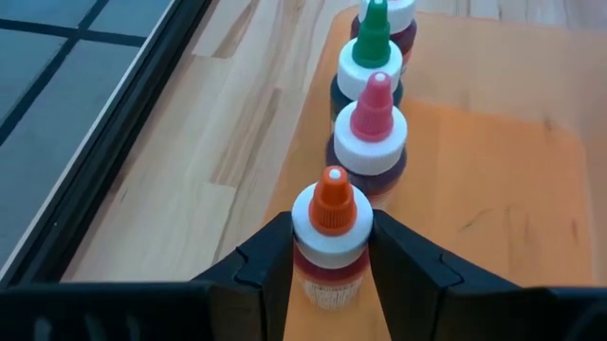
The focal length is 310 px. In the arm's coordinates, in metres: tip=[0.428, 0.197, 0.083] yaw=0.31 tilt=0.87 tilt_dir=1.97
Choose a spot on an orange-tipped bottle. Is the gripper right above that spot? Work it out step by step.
Orange-tipped bottle: at (331, 232)
Where the gripper would land: (333, 227)
Offset right in the image ≈ 0.000 m
Offset up in the image ≈ -0.007 m
Image right, in the arm's axes = (cos(yaw), sin(yaw)) = (cos(0.31), sin(0.31)) = (0.952, 0.305)
Image up, in the arm's axes = (-sin(yaw), cos(yaw)) = (-0.305, 0.952)
Move = offset right × image right + offset up × image up = 0.000 × (0.952, 0.305) + (-0.007) × (-0.305, 0.952) = (0.002, -0.007) m
Target = tip + move = (0.428, 0.197) + (0.002, -0.007) = (0.430, 0.190) m
Distance to move = √(0.002² + (-0.007)²) = 0.007 m
Lined up (within 0.02 m)? 0.007 < 0.02, so yes
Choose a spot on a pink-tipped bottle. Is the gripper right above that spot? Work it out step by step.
Pink-tipped bottle: at (370, 134)
Where the gripper would land: (333, 227)
Offset right in the image ≈ 0.016 m
Offset up in the image ≈ 0.034 m
Image right, in the arm's axes = (cos(yaw), sin(yaw)) = (cos(0.31), sin(0.31)) = (0.952, 0.305)
Image up, in the arm's axes = (-sin(yaw), cos(yaw)) = (-0.305, 0.952)
Move = offset right × image right + offset up × image up = 0.016 × (0.952, 0.305) + 0.034 × (-0.305, 0.952) = (0.005, 0.037) m
Target = tip + move = (0.428, 0.197) + (0.005, 0.037) = (0.433, 0.234) m
Distance to move = √(0.005² + 0.037²) = 0.037 m
Lined up (within 0.02 m)? 0.037 ≥ 0.02, so no
